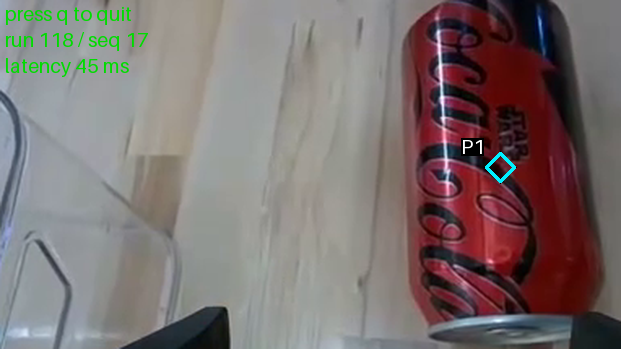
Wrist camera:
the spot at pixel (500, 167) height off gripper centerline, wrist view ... 2.2 cm up
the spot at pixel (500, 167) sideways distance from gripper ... 3.5 cm to the right
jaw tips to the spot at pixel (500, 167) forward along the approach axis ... 6.6 cm
